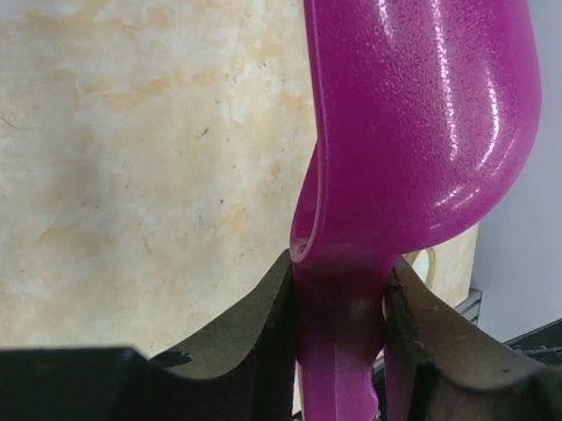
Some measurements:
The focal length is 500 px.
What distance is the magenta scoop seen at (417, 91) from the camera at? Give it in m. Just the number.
0.093
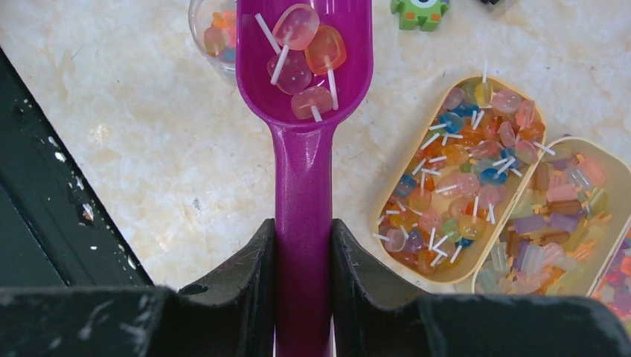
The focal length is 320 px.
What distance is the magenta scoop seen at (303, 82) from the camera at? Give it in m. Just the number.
0.135
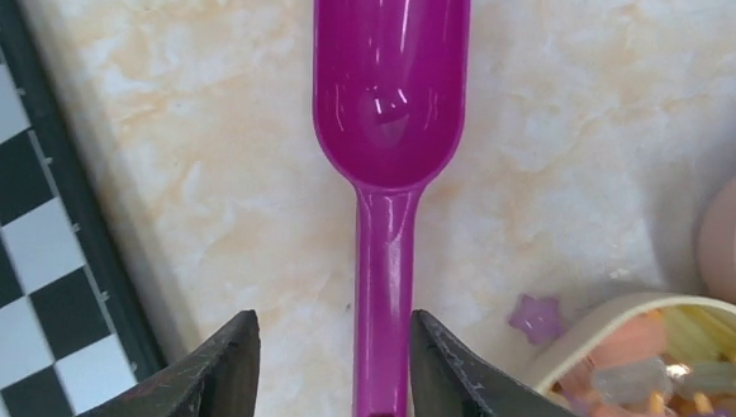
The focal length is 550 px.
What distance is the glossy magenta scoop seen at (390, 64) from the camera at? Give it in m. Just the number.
0.209
